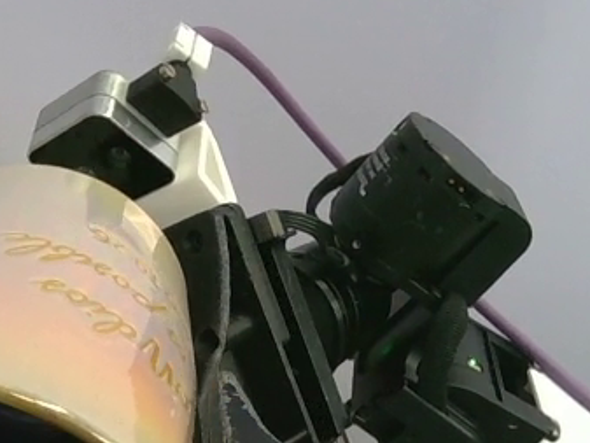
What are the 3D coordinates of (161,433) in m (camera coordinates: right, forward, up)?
(-0.019, 0.096, -0.031)

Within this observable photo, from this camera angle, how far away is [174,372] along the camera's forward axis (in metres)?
0.114

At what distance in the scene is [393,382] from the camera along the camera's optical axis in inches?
11.33

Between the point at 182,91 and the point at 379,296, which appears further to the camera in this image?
the point at 379,296

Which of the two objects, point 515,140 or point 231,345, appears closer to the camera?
point 231,345

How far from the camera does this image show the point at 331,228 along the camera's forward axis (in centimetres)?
28.6

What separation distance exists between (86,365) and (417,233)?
196 millimetres

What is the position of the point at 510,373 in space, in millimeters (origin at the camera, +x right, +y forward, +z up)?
(102, 332, -73)

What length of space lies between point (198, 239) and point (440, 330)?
0.404 ft

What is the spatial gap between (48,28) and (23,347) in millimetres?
614

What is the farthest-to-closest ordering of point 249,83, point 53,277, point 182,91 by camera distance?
point 249,83 → point 182,91 → point 53,277

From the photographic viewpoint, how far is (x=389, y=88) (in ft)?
1.988

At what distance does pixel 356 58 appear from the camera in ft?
1.980

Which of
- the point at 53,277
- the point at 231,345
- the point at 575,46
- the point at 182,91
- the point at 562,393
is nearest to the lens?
the point at 53,277

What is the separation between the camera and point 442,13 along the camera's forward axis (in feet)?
1.898

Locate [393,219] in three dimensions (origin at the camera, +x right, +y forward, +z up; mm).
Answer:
(38, 273, 0)

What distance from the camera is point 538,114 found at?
592mm

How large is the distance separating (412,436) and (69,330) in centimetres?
22.0

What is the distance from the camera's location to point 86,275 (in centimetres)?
11.6

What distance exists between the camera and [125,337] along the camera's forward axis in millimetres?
107

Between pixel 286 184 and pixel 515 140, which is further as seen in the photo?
pixel 286 184

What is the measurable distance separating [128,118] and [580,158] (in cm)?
47.2
